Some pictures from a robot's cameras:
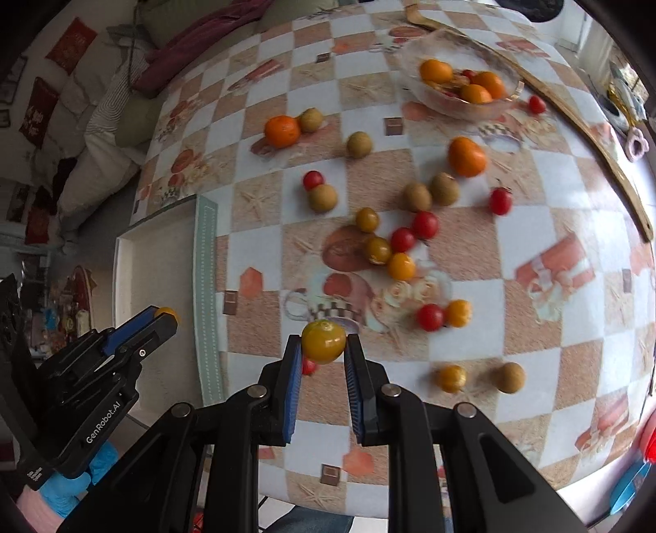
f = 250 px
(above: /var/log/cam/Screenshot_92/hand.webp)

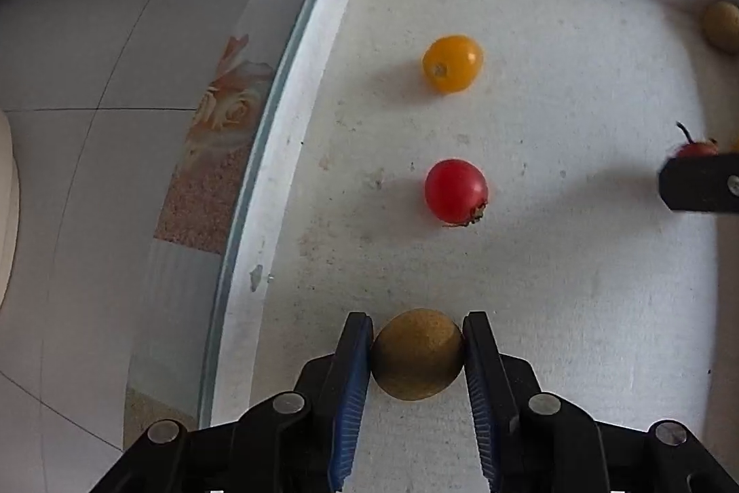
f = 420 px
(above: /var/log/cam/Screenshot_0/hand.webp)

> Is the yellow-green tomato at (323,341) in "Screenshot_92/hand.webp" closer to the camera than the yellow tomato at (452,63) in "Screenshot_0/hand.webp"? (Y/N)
Y.
